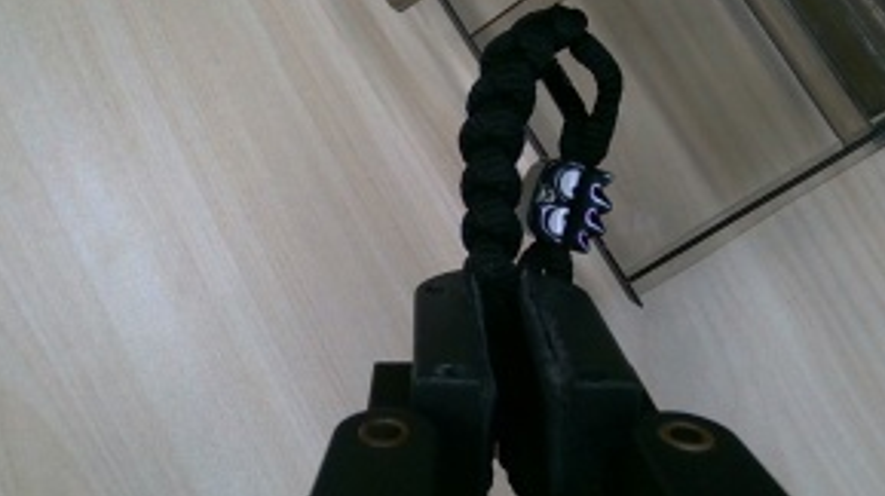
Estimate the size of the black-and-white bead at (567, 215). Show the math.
Physical span ≈ 1.1 cm
Edges: (559, 246), (581, 167)
Apparent span = √((581 - 559)² + (246 - 167)²) = 82 px
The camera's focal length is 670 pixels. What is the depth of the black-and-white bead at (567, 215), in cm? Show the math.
Distance from the camera = focal length · physical span / apparent span = 670 · 1.1 / 82 = 9.0 cm
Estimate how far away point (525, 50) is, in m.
0.087
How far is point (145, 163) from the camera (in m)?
0.200
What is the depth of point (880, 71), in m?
0.197
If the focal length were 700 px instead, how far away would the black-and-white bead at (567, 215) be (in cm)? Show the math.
Distance from the camera = focal length · physical span / apparent span = 700 · 1.1 / 82 = 9.4 cm
